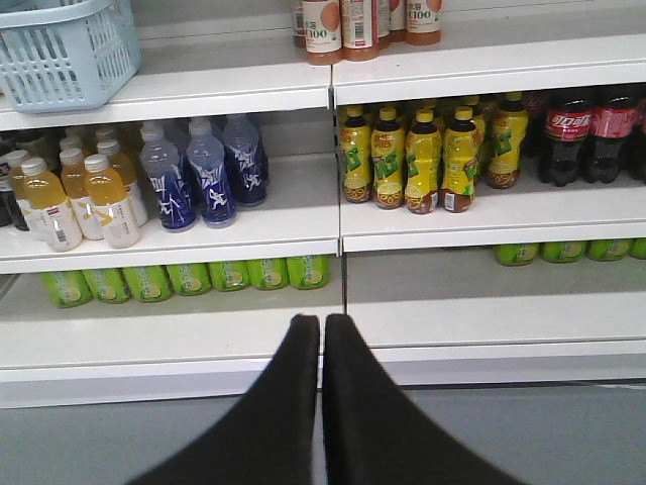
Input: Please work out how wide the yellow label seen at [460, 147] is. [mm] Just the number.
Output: 57
